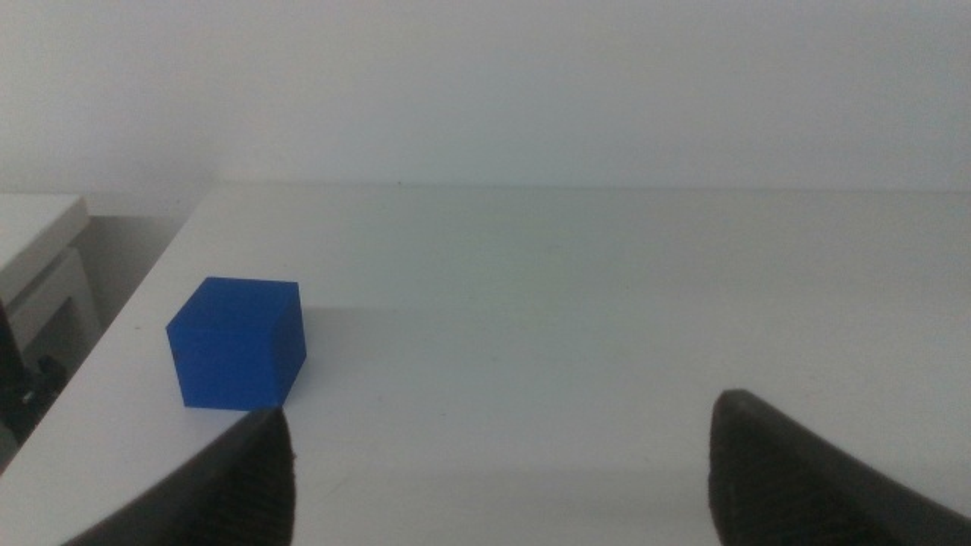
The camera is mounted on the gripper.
Quick one: depth of the blue cube?
341 mm
sideways move needed to align with the blue cube?
129 mm left
